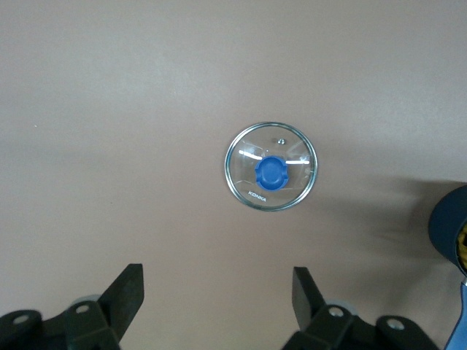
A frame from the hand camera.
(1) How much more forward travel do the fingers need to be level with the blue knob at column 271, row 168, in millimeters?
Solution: 329 mm
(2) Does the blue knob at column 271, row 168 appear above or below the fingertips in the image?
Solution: Above
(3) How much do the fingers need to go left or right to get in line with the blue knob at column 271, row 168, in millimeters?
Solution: Right by 72 mm
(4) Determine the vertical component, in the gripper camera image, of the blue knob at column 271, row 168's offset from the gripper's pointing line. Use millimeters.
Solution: Up by 51 mm
